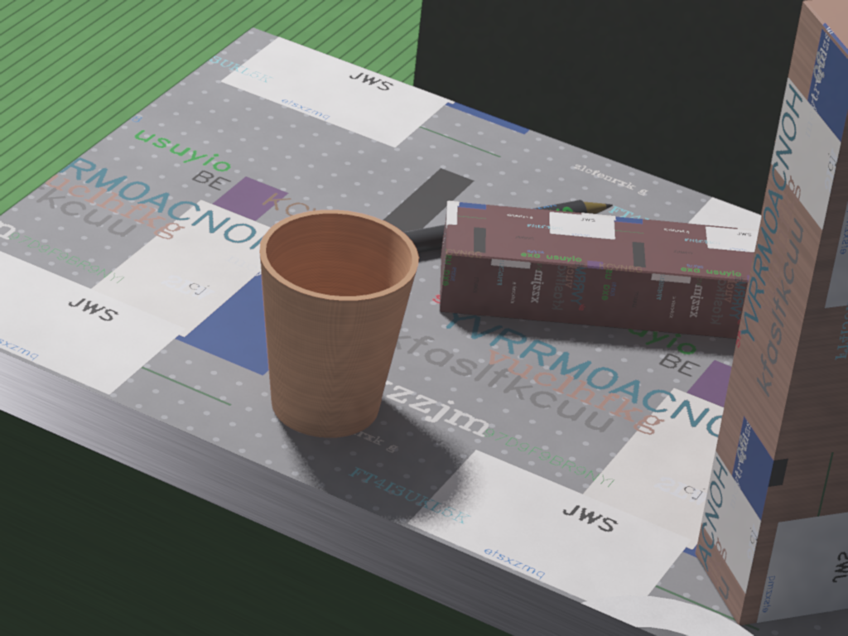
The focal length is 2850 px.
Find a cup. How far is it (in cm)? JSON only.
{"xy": [333, 334], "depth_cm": 132.4}
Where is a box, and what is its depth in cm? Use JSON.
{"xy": [595, 269], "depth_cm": 144.5}
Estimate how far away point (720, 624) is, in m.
1.212
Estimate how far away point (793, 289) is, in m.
1.192
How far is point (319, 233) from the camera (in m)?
1.371
